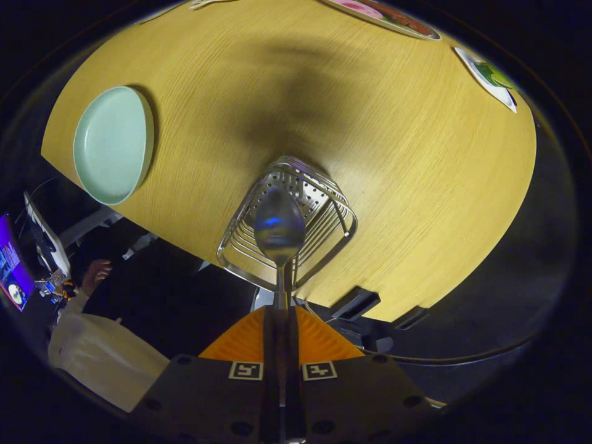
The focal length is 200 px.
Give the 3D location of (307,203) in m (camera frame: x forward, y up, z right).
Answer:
(0.220, 0.024, 0.013)

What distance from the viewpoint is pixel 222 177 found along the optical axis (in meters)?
0.222

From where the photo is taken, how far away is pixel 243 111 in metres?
0.182

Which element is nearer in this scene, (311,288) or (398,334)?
(311,288)

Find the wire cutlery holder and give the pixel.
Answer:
(322,221)

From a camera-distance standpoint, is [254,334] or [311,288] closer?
[254,334]

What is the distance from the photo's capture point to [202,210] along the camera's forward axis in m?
0.243

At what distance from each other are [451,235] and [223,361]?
318mm

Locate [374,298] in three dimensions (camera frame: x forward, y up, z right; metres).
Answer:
(0.277, -0.135, 0.125)

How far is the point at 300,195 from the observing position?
0.215 m

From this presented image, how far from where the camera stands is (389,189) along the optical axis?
0.211 m

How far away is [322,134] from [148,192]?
0.244 meters

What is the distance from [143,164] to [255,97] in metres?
0.162

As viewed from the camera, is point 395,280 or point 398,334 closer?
point 395,280

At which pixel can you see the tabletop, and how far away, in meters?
(408, 185), 0.207 meters

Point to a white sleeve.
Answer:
(99,351)

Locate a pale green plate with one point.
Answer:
(113, 145)

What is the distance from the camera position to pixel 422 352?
428 mm

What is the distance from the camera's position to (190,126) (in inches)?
7.46

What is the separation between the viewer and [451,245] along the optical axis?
242 mm

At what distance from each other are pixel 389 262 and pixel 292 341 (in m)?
0.219

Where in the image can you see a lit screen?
(7,262)
